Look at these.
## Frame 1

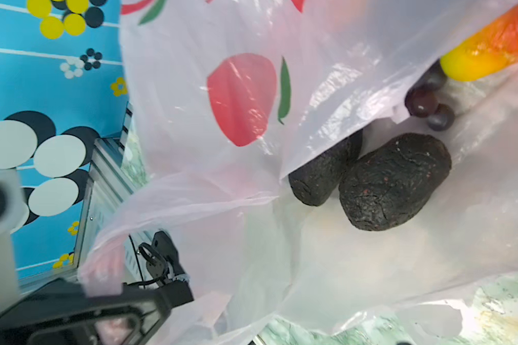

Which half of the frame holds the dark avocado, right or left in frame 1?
right
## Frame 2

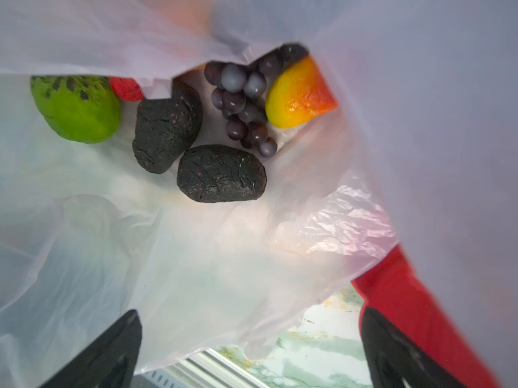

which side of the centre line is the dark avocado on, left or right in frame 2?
left
